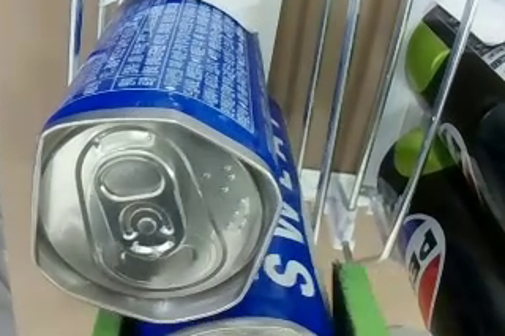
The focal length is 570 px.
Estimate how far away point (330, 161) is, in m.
0.26
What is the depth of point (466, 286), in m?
0.17
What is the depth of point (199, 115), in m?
0.10
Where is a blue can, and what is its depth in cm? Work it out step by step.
Position in the image: (158, 201)
Edges: (49, 120), (280, 197)
Span in the image = √((280 − 49)² + (197 − 120)²) = 243 px
Real span ≈ 4.5 cm
Distance = focal length × real span / span in the image = 570 × 4.5 / 243 = 10.6 cm
